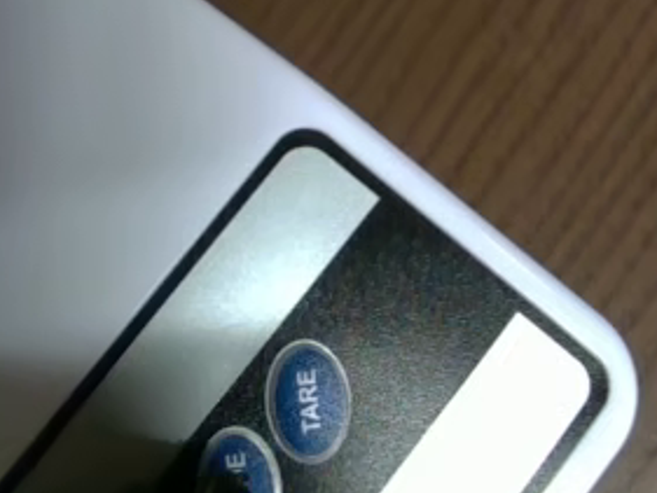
Operator: Please tell me whether point [101, 230] or point [417, 92] is farther from the camera.
(A) point [101, 230] (B) point [417, 92]
Robot: B
Operator: Say the depth of point [40, 157].
(A) 4.6 cm (B) 9.5 cm
Robot: B
Operator: In this picture, how far from the camera is the scale at [113, 99]?
(A) 21.3 cm (B) 46.0 cm (C) 9.8 cm
Robot: C
Operator: At what distance from the camera does point [50, 71] appear?
(A) 9.7 cm (B) 4.7 cm (C) 19.9 cm (D) 2.3 cm
Robot: A
Operator: How far is point [265, 139] from me, looking through this camera?
(A) 6.8 cm (B) 10.1 cm (C) 15.1 cm (D) 4.6 cm
Robot: B
